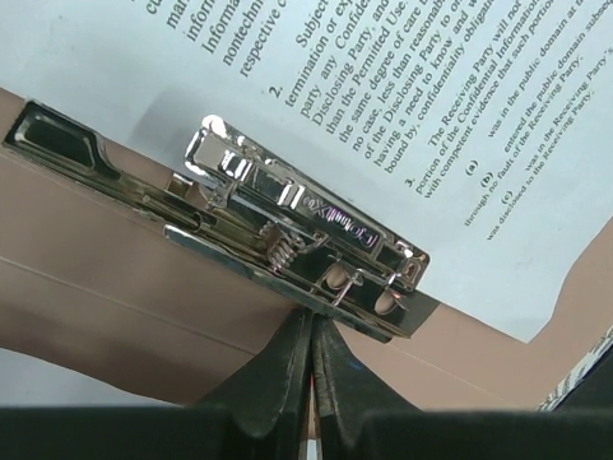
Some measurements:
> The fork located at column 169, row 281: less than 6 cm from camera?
I can't see the fork here.
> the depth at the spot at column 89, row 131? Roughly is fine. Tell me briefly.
The distance from the camera to the spot at column 89, row 131 is 11 cm.
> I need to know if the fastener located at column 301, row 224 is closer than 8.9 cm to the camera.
No
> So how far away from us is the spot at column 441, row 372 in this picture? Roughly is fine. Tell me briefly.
The spot at column 441, row 372 is at a depth of 19 cm.
